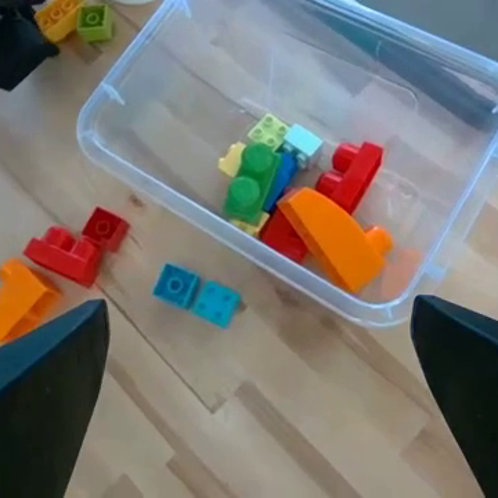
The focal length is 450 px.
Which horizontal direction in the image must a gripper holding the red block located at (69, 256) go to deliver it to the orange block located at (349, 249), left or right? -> right
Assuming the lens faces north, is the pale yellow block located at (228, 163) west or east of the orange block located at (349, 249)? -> west
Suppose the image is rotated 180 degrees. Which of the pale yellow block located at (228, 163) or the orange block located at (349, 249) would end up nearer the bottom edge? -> the pale yellow block
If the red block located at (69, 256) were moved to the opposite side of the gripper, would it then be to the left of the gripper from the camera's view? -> no
